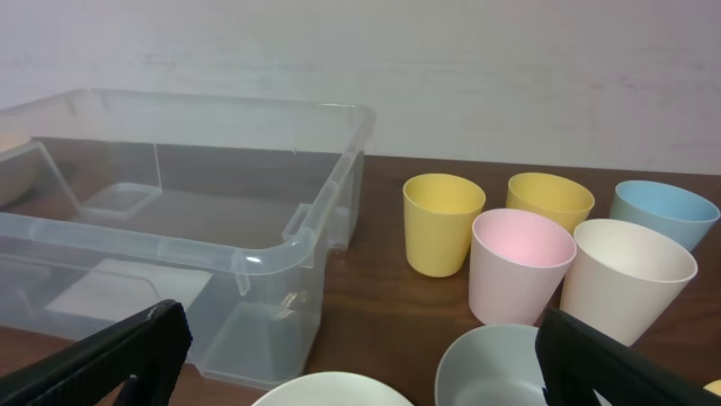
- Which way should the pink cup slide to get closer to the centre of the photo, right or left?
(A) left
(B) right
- (A) left
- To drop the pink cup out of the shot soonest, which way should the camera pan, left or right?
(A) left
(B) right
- (A) left
